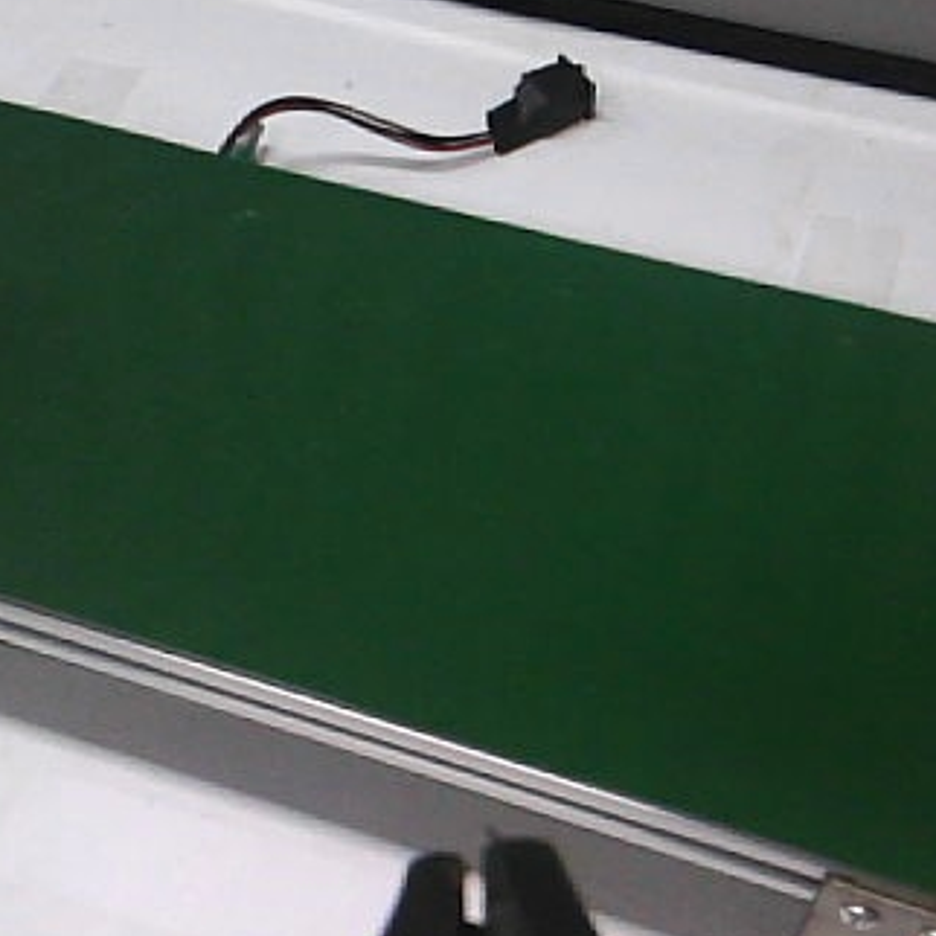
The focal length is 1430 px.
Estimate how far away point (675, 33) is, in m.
0.531
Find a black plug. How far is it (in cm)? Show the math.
Position in the image: (553, 97)
Edges: (489, 130), (588, 80)
Size in the image = sqrt((588 - 489)^2 + (130 - 80)^2) = 111 px
Actual size ≈ 3.9 cm
Depth = focal length * actual size / size in the image = 1430 * 3.9 / 111 = 50.2 cm
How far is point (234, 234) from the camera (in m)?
0.383
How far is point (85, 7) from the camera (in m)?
0.550
